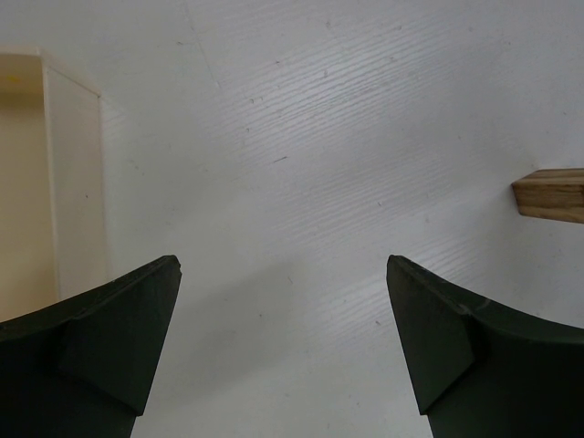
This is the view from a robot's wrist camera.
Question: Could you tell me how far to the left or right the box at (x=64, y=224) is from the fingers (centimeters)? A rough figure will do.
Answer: 11 centimeters left.

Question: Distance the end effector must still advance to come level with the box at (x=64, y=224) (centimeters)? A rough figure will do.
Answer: That'd be 3 centimeters.

